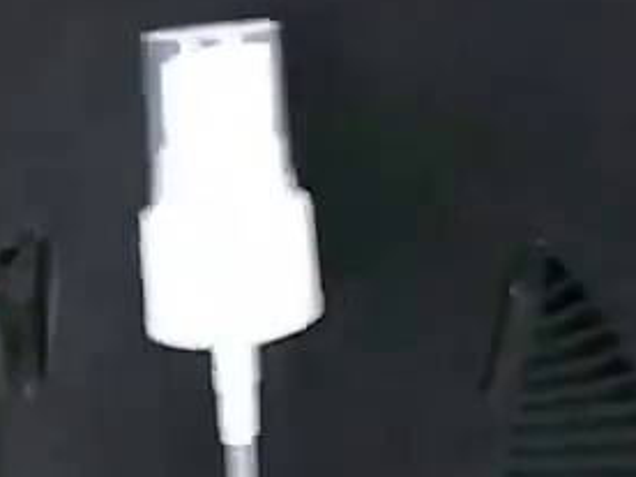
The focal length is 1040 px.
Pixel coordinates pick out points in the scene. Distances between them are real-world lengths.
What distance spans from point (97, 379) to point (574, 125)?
8.0 centimetres

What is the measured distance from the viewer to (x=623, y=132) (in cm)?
16.1

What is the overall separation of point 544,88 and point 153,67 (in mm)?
57

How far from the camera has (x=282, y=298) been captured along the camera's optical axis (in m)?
0.14

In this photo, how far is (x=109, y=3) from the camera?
0.14 meters

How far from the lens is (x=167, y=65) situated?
0.445 ft

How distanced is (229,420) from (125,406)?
0.03 m

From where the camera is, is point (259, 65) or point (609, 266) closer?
point (259, 65)

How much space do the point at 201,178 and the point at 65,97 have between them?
0.094 feet

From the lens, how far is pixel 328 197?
158 mm

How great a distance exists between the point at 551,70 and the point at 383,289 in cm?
4.0

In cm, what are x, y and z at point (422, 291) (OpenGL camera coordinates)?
(1.5, -0.8, -16.4)

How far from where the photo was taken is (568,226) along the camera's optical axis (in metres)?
0.16

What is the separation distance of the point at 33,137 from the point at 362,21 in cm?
5.1

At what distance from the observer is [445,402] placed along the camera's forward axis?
0.17 meters

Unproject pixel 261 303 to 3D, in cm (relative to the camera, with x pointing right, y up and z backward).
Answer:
(-0.7, -0.8, -13.4)

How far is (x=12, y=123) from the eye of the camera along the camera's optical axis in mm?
147

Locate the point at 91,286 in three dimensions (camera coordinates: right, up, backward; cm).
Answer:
(-3.4, -0.8, -15.6)

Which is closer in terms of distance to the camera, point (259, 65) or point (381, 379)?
point (259, 65)

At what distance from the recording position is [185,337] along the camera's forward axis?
13.4cm
